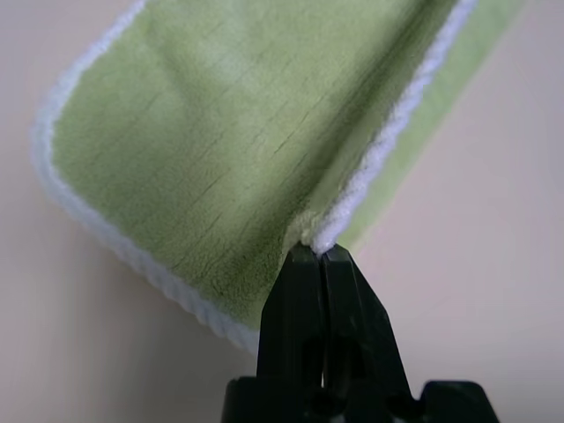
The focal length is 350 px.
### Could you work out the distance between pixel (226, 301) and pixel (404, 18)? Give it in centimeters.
About 19.1 cm.

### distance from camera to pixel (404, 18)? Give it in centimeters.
About 20.3 cm.

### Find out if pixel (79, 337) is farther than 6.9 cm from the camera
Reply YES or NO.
YES.

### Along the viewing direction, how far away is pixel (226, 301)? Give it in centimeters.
About 17.7 cm.

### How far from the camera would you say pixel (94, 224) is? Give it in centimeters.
About 17.4 cm.

